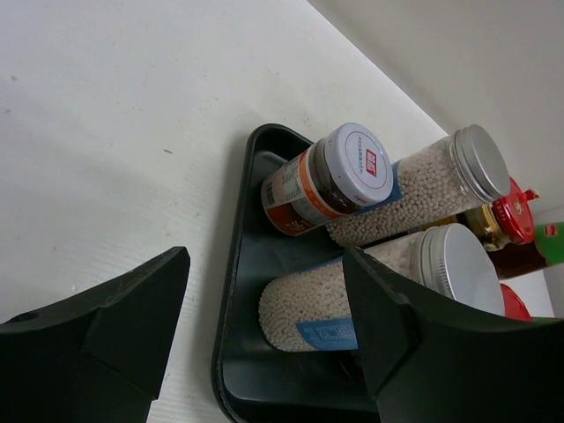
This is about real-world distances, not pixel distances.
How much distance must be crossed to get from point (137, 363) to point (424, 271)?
0.13m

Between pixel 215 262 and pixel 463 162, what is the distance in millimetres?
189

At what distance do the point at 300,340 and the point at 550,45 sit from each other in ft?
1.84

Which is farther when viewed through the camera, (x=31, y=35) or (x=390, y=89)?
(x=390, y=89)

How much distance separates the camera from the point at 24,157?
0.653 ft

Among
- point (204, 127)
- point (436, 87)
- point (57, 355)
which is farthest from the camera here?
point (436, 87)

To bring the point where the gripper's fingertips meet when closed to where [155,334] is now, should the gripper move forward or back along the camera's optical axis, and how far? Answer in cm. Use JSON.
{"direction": "back", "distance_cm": 3.9}

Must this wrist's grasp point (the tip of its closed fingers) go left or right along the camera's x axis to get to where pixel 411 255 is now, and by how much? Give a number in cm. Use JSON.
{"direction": "right", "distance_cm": 7.2}

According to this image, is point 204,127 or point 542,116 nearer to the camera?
point 204,127

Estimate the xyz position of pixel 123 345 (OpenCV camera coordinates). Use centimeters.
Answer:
(-3.9, 3.3, 8.8)

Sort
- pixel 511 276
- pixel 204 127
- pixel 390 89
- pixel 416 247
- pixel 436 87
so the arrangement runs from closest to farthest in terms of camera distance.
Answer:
pixel 416 247 → pixel 204 127 → pixel 511 276 → pixel 390 89 → pixel 436 87

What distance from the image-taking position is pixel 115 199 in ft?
0.73

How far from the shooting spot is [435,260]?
15.8 centimetres

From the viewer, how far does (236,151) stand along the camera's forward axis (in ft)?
0.99

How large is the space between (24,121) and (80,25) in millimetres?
93

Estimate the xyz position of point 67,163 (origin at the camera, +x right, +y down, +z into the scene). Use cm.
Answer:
(-13.0, -3.3, 21.3)

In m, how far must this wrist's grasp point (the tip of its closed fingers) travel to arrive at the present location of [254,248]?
0.13

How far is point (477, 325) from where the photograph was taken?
2.54 inches

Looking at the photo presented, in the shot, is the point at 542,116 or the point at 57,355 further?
the point at 542,116

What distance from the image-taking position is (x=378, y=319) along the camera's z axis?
0.331ft

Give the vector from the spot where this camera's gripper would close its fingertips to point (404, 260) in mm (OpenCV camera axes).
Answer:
(70, 5, 22)

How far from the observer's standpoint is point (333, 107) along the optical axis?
0.42 meters

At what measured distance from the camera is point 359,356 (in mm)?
286

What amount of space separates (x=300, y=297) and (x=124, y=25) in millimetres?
251

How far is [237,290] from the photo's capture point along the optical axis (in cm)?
25.8

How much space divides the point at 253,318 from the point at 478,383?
0.21m

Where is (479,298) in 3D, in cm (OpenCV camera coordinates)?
(9.8, 3.9, 16.4)
